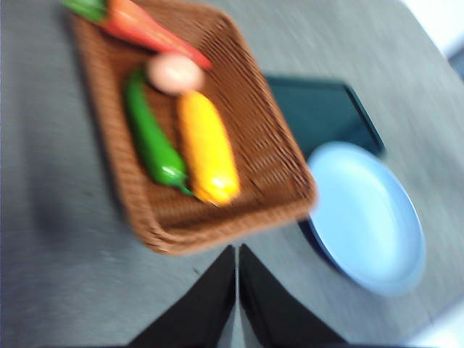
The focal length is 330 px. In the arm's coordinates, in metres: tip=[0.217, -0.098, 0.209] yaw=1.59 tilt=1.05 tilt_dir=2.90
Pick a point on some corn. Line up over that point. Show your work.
Corn: pixel (208, 146)
Spot straight below the gripper: (140, 341)
Offset right in the image ~ 0.024 m
Offset up in the image ~ 0.161 m
Image right, in the arm's axes = (cos(yaw), sin(yaw)) = (cos(1.59), sin(1.59)) = (-0.019, 1.000)
Image up, in the arm's axes = (-sin(yaw), cos(yaw)) = (-1.000, -0.019)
Move = offset right * image right + offset up * image up = 0.024 * (-0.019, 1.000) + 0.161 * (-1.000, -0.019) = (-0.161, 0.021) m
Goal = tip + move = (0.217, -0.098) + (-0.161, 0.021) = (0.056, -0.077) m
Distance to move = sqrt((-0.161)**2 + 0.021**2) = 0.162 m
Lined up to begin with (within 0.02 m)? 0.162 >= 0.02, so no
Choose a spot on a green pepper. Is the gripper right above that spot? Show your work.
Green pepper: pixel (152, 138)
Spot straight below the gripper: (140, 341)
Offset right in the image ~ -0.027 m (as if seen from straight overhead; perspective puts the point's pixel right of the landing spot)
Offset up in the image ~ 0.163 m
Image right, in the arm's axes = (cos(yaw), sin(yaw)) = (cos(1.59), sin(1.59)) = (-0.019, 1.000)
Image up, in the arm's axes = (-sin(yaw), cos(yaw)) = (-1.000, -0.019)
Move = offset right * image right + offset up * image up = -0.027 * (-0.019, 1.000) + 0.163 * (-1.000, -0.019) = (-0.162, -0.030) m
Goal = tip + move = (0.217, -0.098) + (-0.162, -0.030) = (0.055, -0.128) m
Distance to move = sqrt((-0.162)**2 + (-0.030)**2) = 0.165 m
Lined up (within 0.02 m)? 0.165 >= 0.02, so no
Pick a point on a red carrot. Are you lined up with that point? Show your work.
Red carrot: pixel (148, 27)
Spot straight below the gripper: (140, 341)
Offset right in the image ~ -0.056 m (as if seen from straight overhead; perspective puts the point's pixel right of the landing spot)
Offset up in the image ~ 0.283 m
Image right, in the arm's axes = (cos(yaw), sin(yaw)) = (cos(1.59), sin(1.59)) = (-0.019, 1.000)
Image up, in the arm's axes = (-sin(yaw), cos(yaw)) = (-1.000, -0.019)
Move = offset right * image right + offset up * image up = -0.056 * (-0.019, 1.000) + 0.283 * (-1.000, -0.019) = (-0.282, -0.061) m
Goal = tip + move = (0.217, -0.098) + (-0.282, -0.061) = (-0.065, -0.159) m
Distance to move = sqrt((-0.282)**2 + (-0.061)**2) = 0.289 m
Lined up (within 0.02 m)? 0.289 >= 0.02, so no
